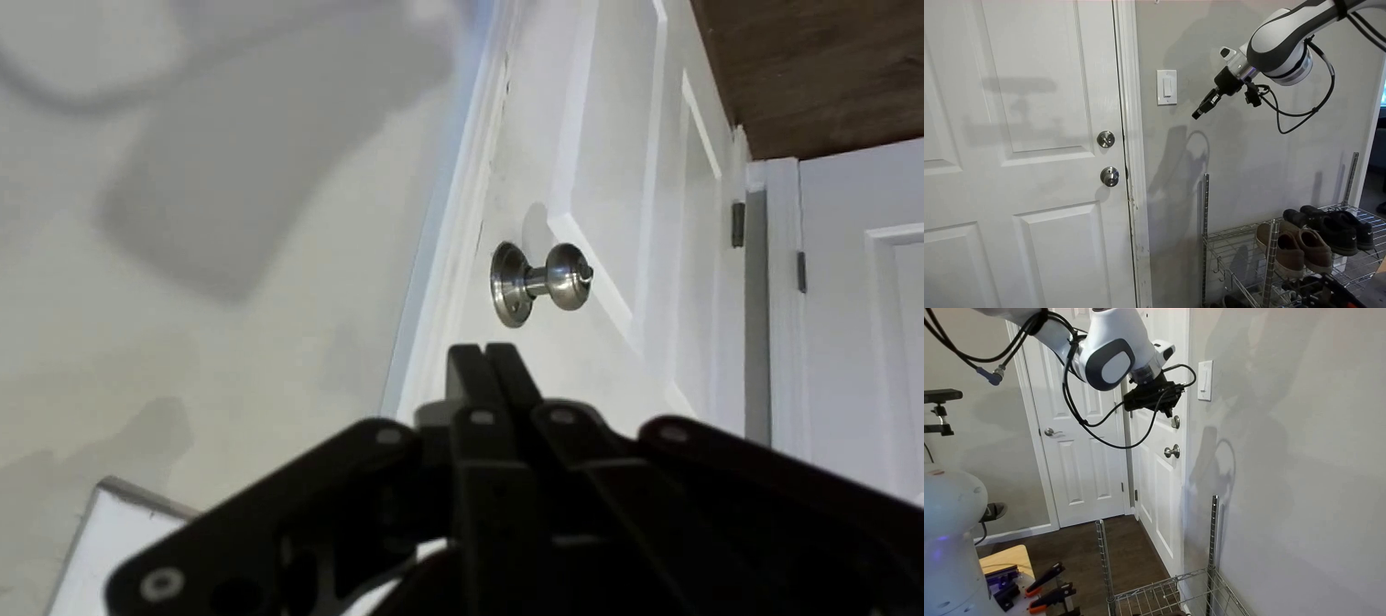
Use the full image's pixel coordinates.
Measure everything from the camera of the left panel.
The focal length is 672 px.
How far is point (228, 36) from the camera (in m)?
0.319
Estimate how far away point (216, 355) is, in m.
0.297
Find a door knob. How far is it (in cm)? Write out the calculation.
Position in the image: (567, 276)
Edges: (490, 284), (591, 284)
Span in pixels = 591 - 490 = 101 px
Real span ≈ 7.8 cm
Distance = focal length * real span / span in pixels = 672 * 7.8 / 101 = 51.9 cm
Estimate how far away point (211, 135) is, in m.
0.306
